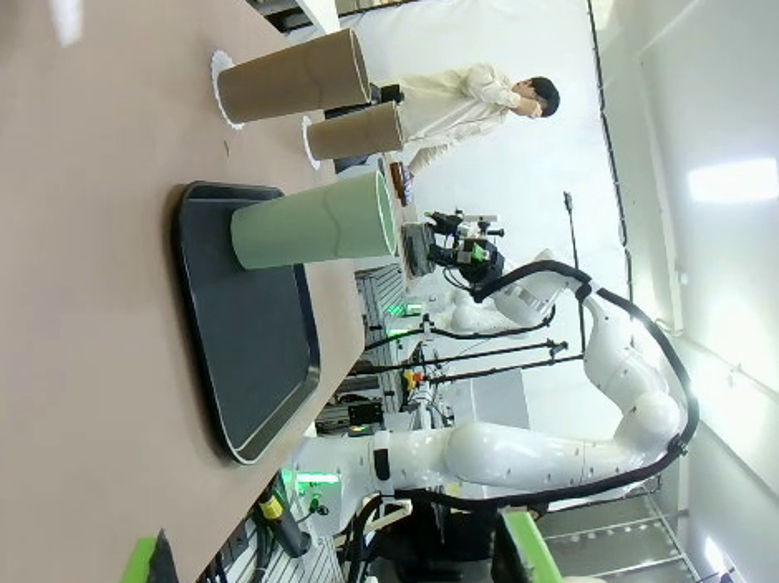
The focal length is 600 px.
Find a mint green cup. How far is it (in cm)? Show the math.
Location: (345, 217)
Opposite edges: (309, 190), (316, 261)
Span in pixels = sqrt((316 - 309)^2 + (261 - 190)^2) = 71 px
Physical span: about 6.9 cm
Distance = focal length * physical span / span in pixels = 600 * 6.9 / 71 = 58.3 cm
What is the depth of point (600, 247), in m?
3.530
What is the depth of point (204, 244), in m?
0.540
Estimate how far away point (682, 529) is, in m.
3.604
